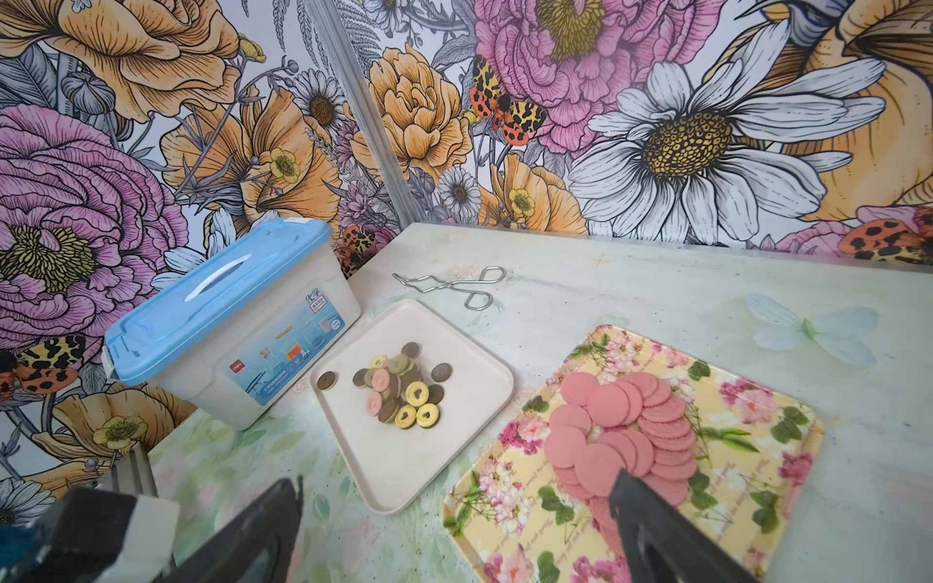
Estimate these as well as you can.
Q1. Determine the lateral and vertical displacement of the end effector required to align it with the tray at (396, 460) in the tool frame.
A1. Move 8 cm to the left and 24 cm down.

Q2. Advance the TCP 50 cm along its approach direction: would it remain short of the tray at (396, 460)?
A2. No

